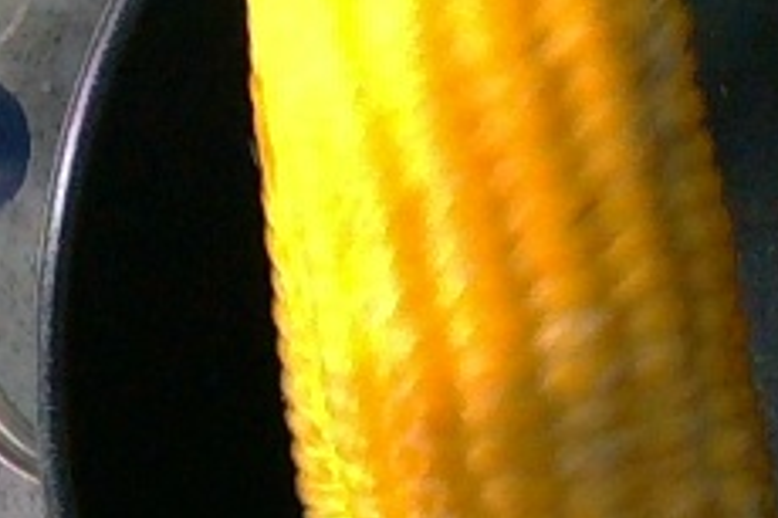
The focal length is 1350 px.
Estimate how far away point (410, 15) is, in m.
0.130
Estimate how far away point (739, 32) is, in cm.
21.0
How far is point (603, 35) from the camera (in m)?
0.131
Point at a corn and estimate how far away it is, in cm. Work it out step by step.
Location: (522, 411)
Endpoints: (289, 405), (742, 329)
Size in pixels = √((742 - 289)² + (405 - 329)²) = 459 px
True size ≈ 4.9 cm
Distance = focal length · true size / size in pixels = 1350 · 4.9 / 459 = 14.4 cm
